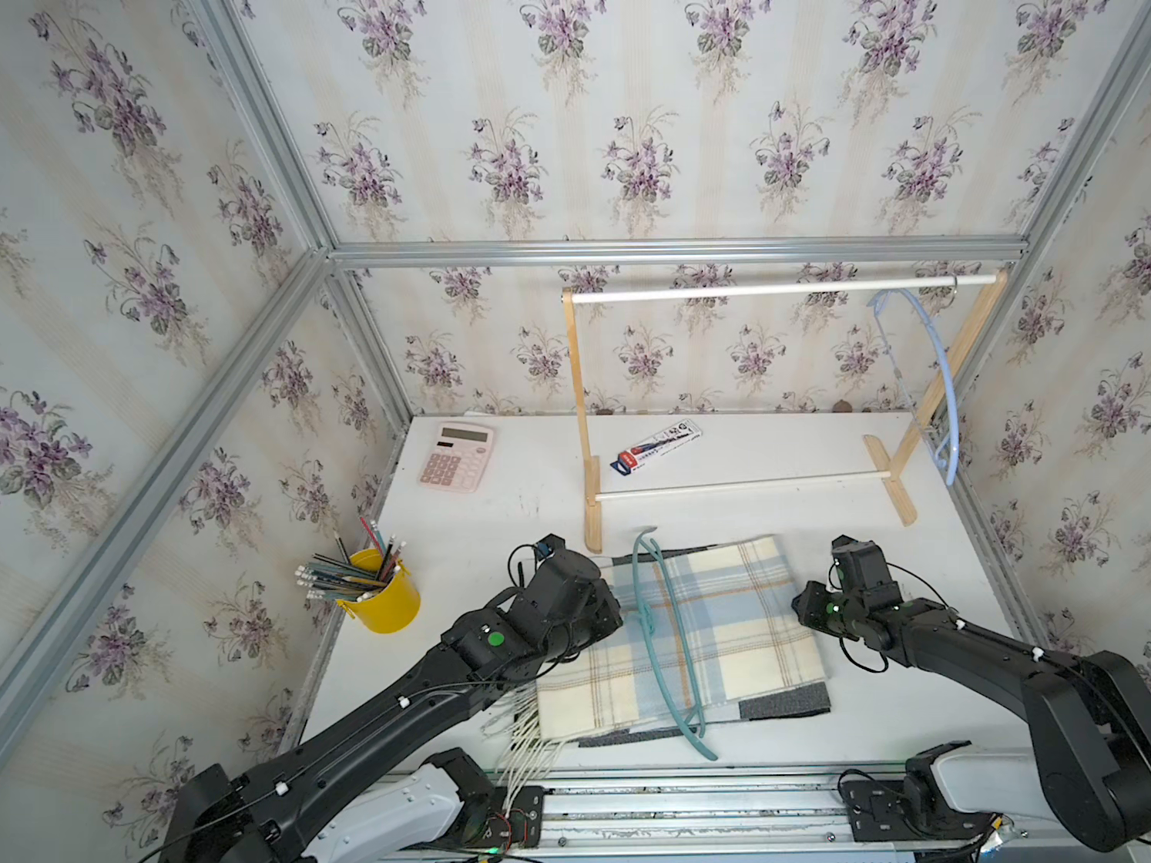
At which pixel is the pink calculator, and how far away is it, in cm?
(456, 458), 113.1 cm
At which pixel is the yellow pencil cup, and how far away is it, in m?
(394, 609), 0.868 m
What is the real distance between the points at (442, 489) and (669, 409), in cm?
50.7
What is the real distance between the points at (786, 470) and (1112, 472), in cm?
50.9
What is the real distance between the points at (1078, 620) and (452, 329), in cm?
121.8
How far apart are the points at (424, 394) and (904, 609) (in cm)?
103.6
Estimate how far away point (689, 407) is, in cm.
126.1
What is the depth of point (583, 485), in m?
1.066
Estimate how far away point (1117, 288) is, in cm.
82.8
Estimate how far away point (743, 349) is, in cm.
116.7
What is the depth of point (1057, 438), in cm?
97.4
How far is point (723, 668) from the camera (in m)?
0.856
